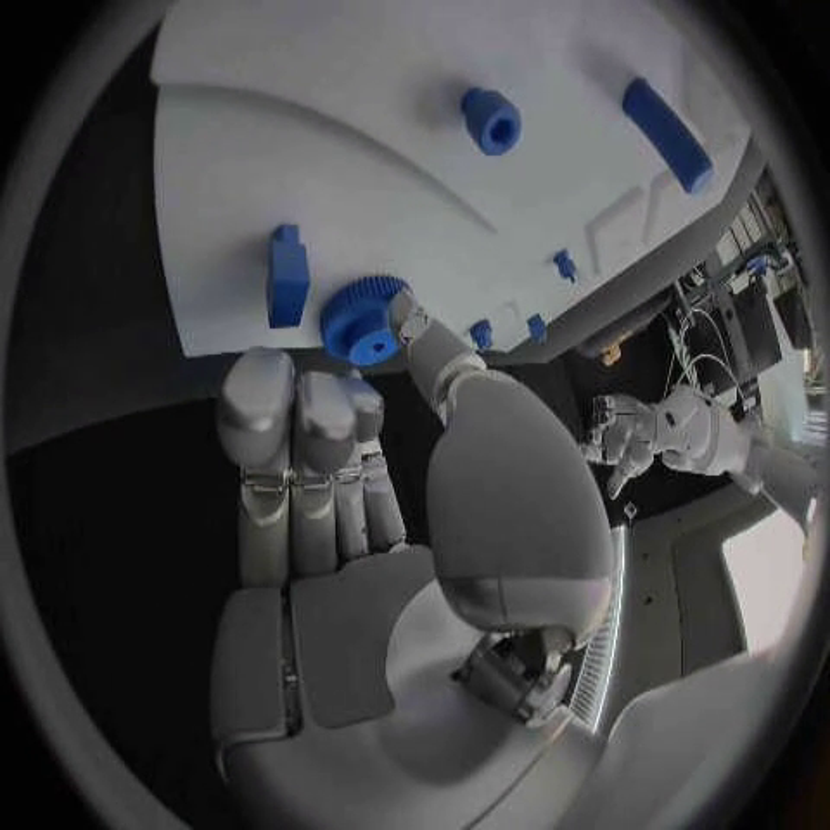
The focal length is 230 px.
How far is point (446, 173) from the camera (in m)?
0.07
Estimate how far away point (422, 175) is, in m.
0.07
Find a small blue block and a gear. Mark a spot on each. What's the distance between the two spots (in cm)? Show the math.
Small blue block: at (287, 275), depth ~ 6.3 cm
Gear: at (365, 322), depth ~ 12.2 cm
Difference across the image ~ 1.6 cm
Depth difference = 12.2 - 6.3 = 5.9 cm
Distance = sqrt(difference across the image**2 + depth difference**2) = sqrt(1.6**2 + 5.9**2) = 6.1 cm
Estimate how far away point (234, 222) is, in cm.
5.7
